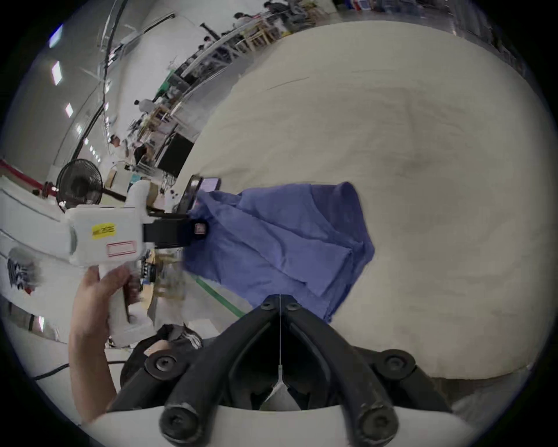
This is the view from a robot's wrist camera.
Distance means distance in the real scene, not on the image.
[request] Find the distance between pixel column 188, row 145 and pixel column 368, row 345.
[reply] 1.783 m
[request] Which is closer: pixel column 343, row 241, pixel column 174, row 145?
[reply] Pixel column 343, row 241
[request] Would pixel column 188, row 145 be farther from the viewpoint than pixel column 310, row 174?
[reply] Yes
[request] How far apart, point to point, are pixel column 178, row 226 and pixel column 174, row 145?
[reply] 1.441 m
